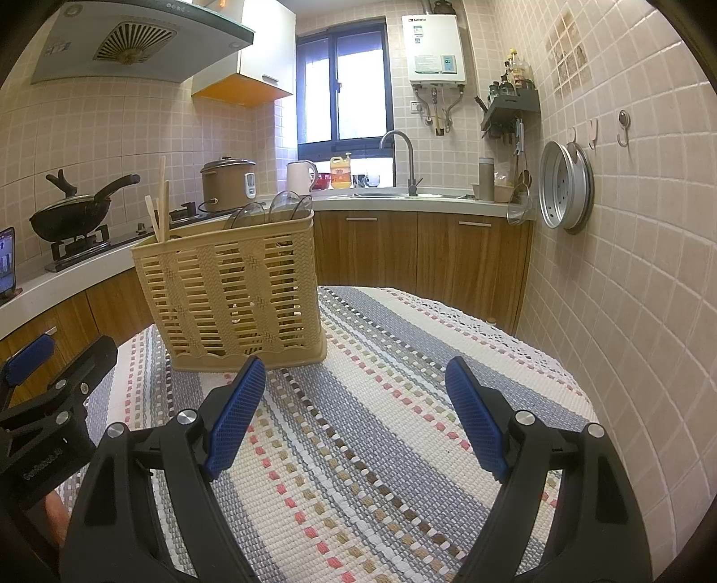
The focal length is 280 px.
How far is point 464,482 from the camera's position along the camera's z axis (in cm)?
14.6

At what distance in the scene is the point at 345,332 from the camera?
32.8cm

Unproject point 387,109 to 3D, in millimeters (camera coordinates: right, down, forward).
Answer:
(197, -1195, 1508)

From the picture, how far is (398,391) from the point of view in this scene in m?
0.237

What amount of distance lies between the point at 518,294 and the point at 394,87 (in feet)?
4.760

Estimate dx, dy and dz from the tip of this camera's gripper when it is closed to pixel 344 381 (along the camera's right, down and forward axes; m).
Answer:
(-0.014, 0.048, 0.123)

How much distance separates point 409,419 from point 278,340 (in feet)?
0.474

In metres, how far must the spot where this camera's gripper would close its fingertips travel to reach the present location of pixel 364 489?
0.097

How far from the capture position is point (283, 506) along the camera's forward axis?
0.136m

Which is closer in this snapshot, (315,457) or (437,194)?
(315,457)

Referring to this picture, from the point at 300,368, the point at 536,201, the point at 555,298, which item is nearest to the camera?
the point at 300,368

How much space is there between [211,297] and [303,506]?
0.193m

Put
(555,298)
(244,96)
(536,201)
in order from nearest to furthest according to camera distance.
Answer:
(555,298)
(536,201)
(244,96)

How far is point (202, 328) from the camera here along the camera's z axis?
0.244 meters

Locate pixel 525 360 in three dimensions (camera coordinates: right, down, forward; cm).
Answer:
(18.2, 7.4, 25.4)

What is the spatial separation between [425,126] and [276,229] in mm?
1651

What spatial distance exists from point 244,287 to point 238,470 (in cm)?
15.6

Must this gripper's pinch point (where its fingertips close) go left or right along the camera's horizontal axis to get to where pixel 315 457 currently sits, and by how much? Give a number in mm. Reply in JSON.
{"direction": "left", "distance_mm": 32}

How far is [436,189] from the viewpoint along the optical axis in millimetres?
1578

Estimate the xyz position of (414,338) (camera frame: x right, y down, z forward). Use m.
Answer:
(0.066, 0.053, 0.310)

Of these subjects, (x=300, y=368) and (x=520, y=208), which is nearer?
(x=300, y=368)

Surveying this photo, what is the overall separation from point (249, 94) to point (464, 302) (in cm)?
165.8

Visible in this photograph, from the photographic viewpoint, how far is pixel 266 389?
0.791 ft

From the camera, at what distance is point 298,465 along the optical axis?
16.8cm

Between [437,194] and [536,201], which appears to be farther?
[437,194]

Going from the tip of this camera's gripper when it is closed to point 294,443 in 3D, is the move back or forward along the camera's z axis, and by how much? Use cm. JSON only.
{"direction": "forward", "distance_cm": 5.8}

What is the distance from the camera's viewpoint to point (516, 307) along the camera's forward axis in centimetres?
113.8
